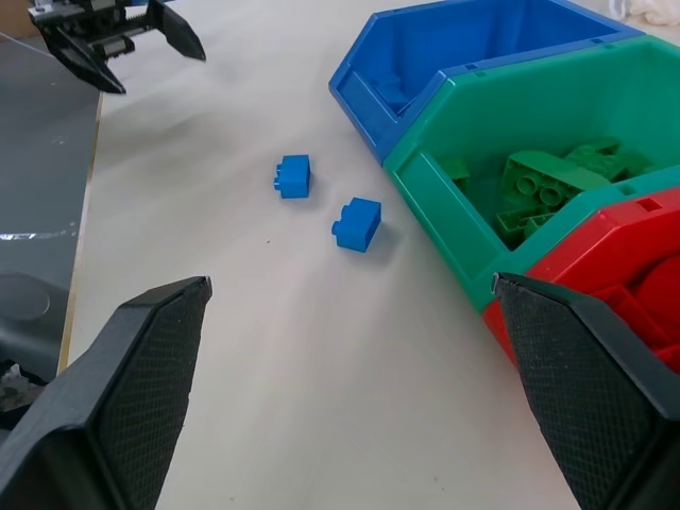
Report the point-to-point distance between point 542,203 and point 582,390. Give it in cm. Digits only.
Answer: 21.0
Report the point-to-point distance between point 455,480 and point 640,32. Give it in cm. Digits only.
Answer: 28.6
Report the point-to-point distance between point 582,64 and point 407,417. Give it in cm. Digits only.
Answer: 22.3
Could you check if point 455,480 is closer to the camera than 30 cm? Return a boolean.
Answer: True
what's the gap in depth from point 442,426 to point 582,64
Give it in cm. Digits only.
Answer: 6.0
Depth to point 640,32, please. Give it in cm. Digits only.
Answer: 25.9
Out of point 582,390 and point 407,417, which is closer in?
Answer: point 582,390
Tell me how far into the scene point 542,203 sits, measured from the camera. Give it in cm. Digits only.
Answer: 25.4
